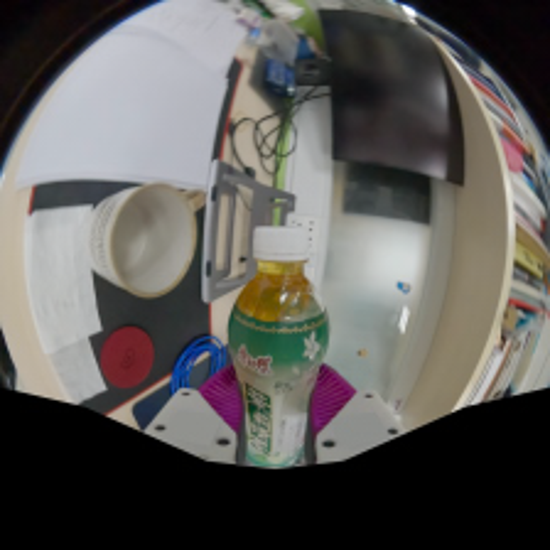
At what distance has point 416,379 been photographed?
0.44 metres

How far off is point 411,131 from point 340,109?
16.2 cm

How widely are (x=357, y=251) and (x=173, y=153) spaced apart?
1.430 feet

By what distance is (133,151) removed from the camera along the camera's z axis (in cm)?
15.8

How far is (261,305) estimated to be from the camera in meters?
0.10

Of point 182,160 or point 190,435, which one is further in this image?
point 182,160

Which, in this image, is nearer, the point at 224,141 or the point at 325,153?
the point at 224,141

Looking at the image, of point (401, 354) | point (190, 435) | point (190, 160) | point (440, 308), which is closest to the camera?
point (190, 435)

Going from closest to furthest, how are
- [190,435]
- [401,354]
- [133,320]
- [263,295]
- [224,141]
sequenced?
[190,435]
[263,295]
[133,320]
[224,141]
[401,354]

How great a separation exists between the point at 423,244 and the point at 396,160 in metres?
0.21

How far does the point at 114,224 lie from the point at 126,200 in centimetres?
1.8

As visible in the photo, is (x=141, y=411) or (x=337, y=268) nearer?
(x=141, y=411)

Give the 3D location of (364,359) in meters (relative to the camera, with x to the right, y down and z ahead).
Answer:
(0.239, 0.229, 0.509)

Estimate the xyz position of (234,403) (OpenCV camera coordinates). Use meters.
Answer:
(-0.021, 0.065, 0.092)

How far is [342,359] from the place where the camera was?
53.4cm

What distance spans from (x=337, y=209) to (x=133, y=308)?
469mm

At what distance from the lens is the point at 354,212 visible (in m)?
0.48

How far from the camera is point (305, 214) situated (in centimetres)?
49.2

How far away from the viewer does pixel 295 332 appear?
91 millimetres

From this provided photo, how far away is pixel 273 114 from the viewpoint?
41.4 cm

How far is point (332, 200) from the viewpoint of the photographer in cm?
49.4

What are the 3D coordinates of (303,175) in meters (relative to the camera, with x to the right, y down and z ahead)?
(0.067, -0.240, 0.482)

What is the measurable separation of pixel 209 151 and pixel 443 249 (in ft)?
1.72
